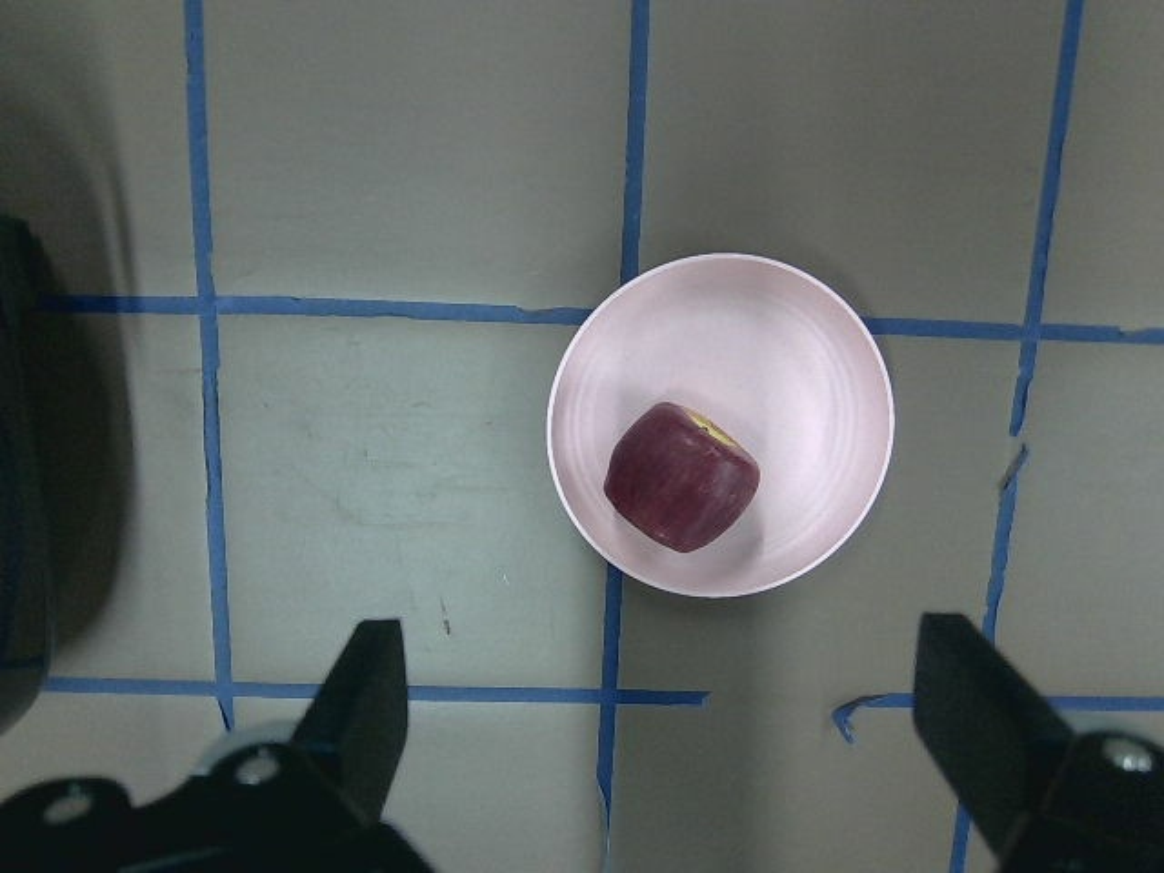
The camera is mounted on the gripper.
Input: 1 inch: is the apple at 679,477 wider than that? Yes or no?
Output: yes
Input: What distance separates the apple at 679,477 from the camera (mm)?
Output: 428
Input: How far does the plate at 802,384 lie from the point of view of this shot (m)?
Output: 0.50
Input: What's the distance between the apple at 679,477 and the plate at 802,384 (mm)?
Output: 117
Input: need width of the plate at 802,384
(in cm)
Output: 20
